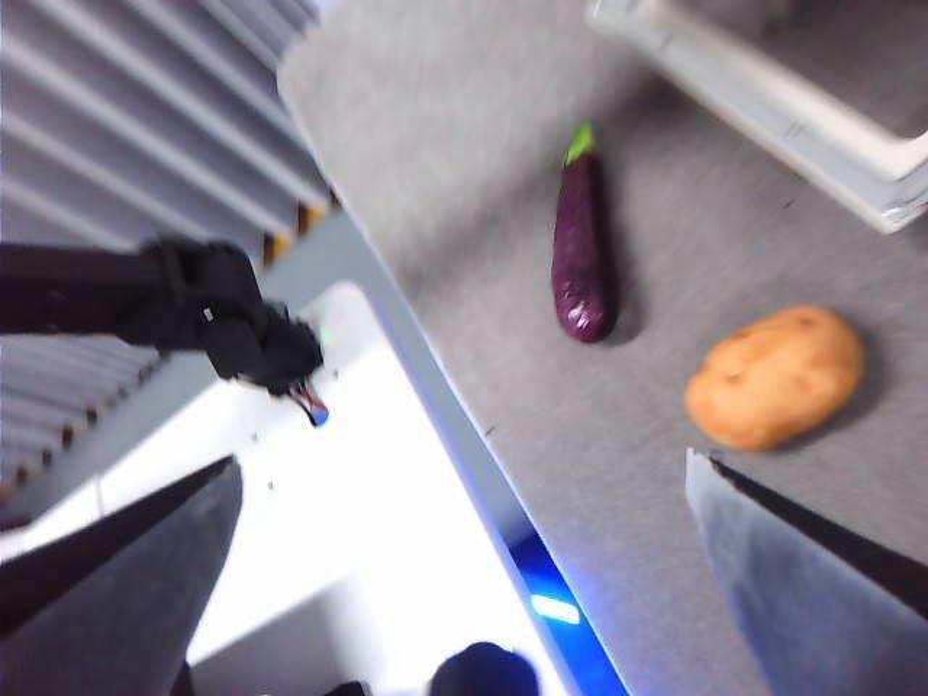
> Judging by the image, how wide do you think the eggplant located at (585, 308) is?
I'd estimate 3.4 centimetres.
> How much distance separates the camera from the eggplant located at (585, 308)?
It's about 42.1 centimetres away.
